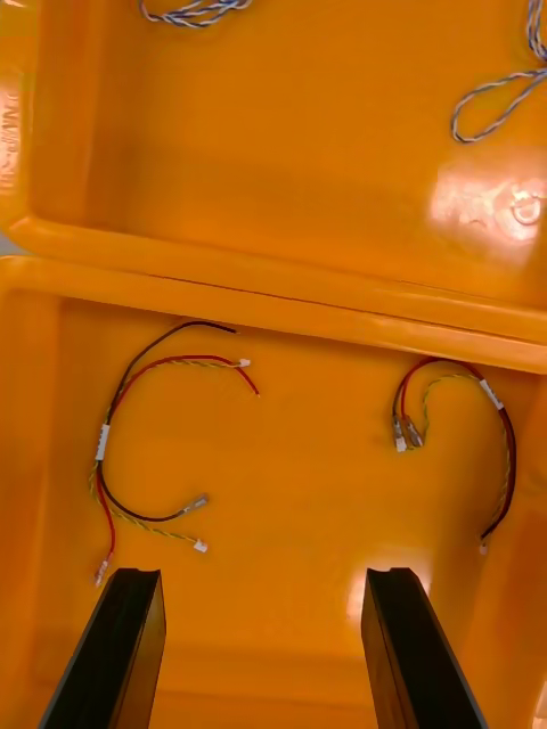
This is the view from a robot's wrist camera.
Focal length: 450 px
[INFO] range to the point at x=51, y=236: 19.0 centimetres
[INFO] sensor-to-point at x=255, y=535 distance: 29.5 centimetres
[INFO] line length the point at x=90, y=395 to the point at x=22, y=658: 18.0 centimetres
